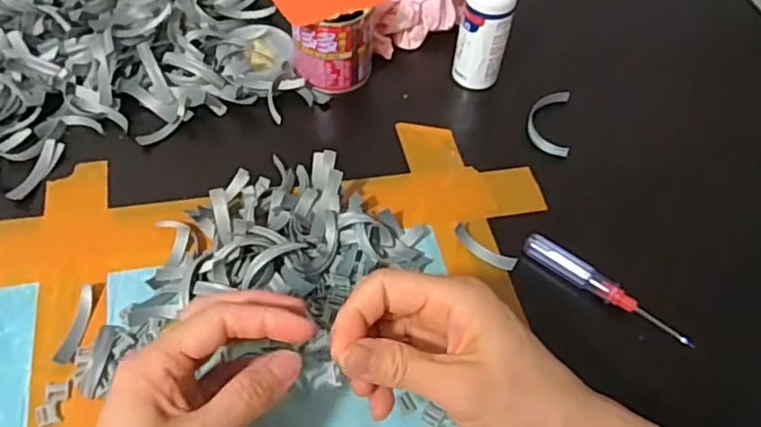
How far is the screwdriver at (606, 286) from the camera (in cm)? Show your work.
Edges: (524, 242), (695, 346)
Actual size across the view ~ 13.4 cm
Apparent size = sqrt((695 - 524)**2 + (346 - 242)**2) = 200 px
Focal length ~ 630 px
Depth = focal length * actual size / apparent size = 630 * 13.4 / 200 = 42.2 cm
